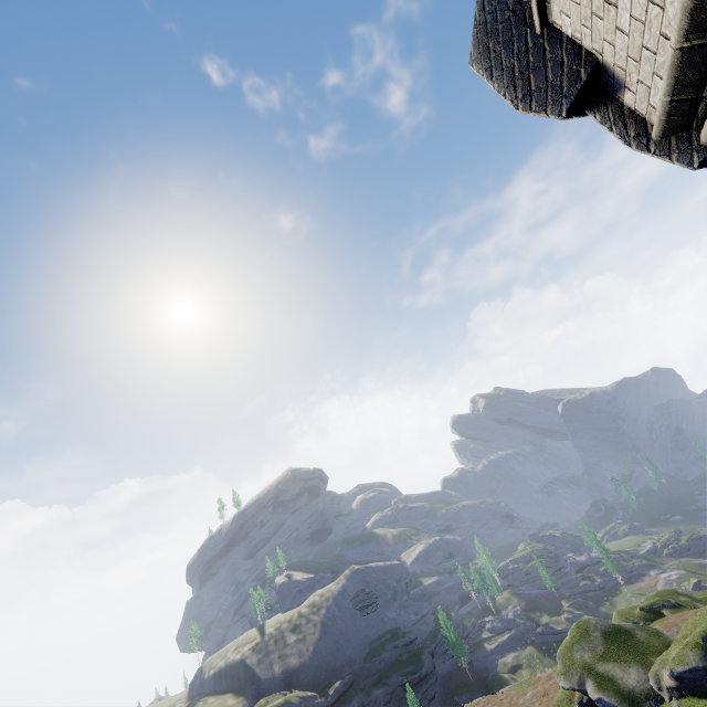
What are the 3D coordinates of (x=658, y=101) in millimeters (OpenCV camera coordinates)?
(2574, -2127, 2979)

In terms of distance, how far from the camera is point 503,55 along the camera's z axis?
14.0 ft

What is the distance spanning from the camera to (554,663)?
255ft

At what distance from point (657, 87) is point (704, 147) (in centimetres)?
66

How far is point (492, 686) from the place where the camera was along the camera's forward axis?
7806 centimetres

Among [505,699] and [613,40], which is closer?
[613,40]

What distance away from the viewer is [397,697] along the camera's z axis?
77.6 m

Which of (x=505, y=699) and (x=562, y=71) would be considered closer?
(x=562, y=71)

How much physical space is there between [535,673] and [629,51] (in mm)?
110813

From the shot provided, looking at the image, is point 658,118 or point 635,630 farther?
point 635,630

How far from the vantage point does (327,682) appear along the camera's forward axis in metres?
79.5

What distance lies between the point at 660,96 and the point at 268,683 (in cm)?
11047

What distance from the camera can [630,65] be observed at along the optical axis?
3088 mm

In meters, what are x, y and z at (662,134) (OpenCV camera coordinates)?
(2.85, -2.02, 3.26)

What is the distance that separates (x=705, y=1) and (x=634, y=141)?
1.49 metres

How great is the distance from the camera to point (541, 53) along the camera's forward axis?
384 cm

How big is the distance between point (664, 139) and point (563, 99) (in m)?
1.08

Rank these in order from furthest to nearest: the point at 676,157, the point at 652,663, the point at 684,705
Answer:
the point at 652,663 → the point at 684,705 → the point at 676,157

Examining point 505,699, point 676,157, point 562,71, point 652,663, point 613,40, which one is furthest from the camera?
point 505,699

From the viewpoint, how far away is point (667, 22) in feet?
8.18

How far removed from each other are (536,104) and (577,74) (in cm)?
51

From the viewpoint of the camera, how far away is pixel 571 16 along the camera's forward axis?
3.32 meters

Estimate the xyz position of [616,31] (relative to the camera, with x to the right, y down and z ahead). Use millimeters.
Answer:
(2204, -2694, 2957)
